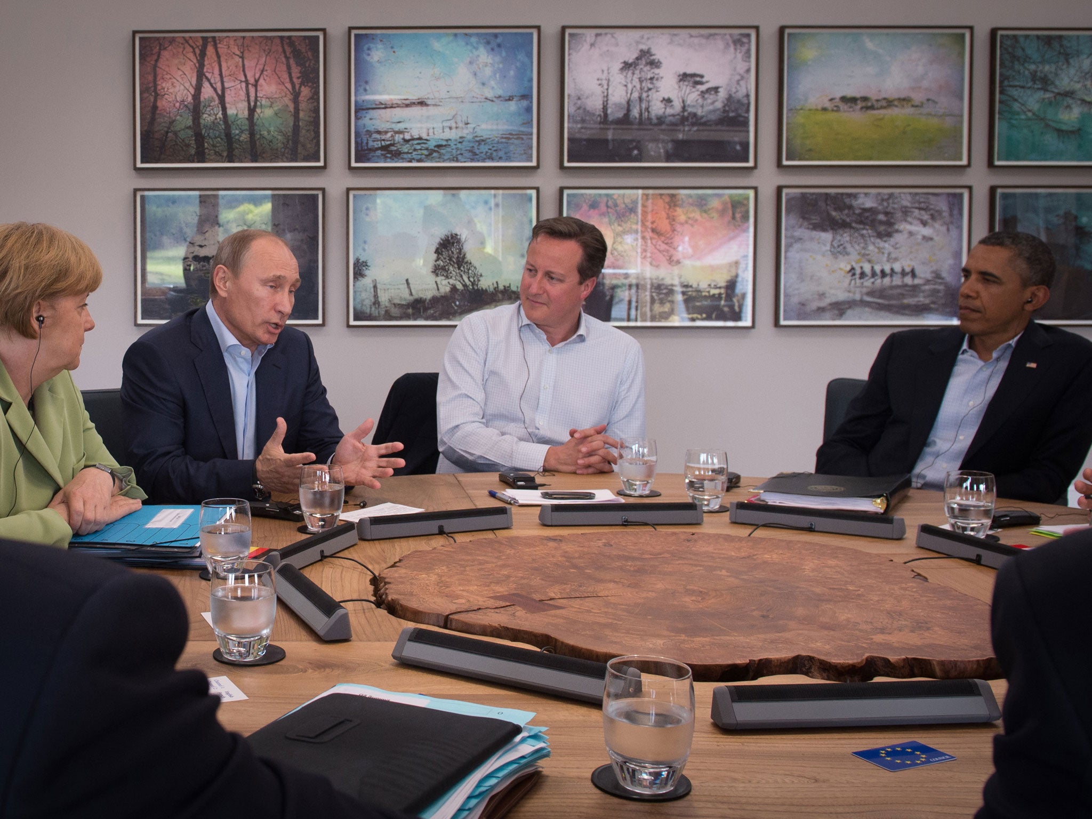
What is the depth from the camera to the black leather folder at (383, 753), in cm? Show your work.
Opposite edges: (247, 739), (519, 727)
Real size parallel to the image plane ≈ 26.6 cm
Apparent size = √((519 - 247)² + (739 - 727)²) = 272 px
Focal length ≈ 900 px
Depth = focal length × real size / apparent size = 900 × 26.6 / 272 = 88.0 cm
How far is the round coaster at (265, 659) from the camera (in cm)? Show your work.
Opposite edges: (213, 658), (285, 652)
Real size parallel to the image plane ≈ 9.8 cm
Apparent size = √((285 - 213)² + (658 - 652)²) = 72 px
Depth = focal length × real size / apparent size = 900 × 9.8 / 72 = 122.5 cm
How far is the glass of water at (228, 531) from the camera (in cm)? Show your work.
Opposite edges: (211, 498), (211, 574)
Real size parallel to the image plane ≈ 13.3 cm
Apparent size = 574 - 498 = 76 px
Depth = focal length × real size / apparent size = 900 × 13.3 / 76 = 157.5 cm
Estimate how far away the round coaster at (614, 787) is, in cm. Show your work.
Opposite edges: (590, 777), (690, 792)
Real size parallel to the image plane ≈ 10.1 cm
Apparent size = √((690 - 590)² + (792 - 777)²) = 101 px
Depth = focal length × real size / apparent size = 900 × 10.1 / 101 = 90.0 cm
